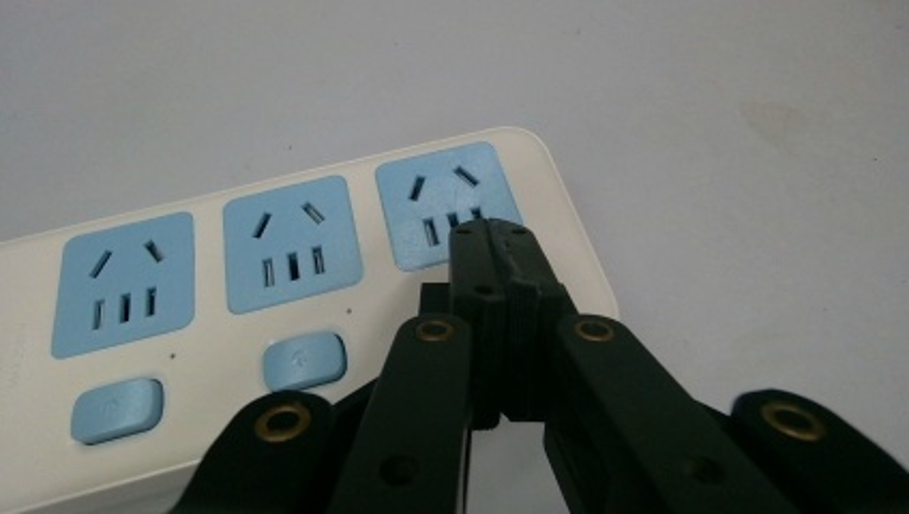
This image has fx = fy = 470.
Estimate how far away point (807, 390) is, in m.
0.13
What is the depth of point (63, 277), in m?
0.12
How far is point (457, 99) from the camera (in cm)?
18.0
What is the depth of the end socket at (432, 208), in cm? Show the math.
True span: about 3.4 cm
Edge pixels: (386, 220), (509, 189)
Apparent span = sqrt((509 - 386)^2 + (220 - 189)^2) = 127 px
Distance = focal length * true span / apparent span = 470 * 3.4 / 127 = 12.6 cm
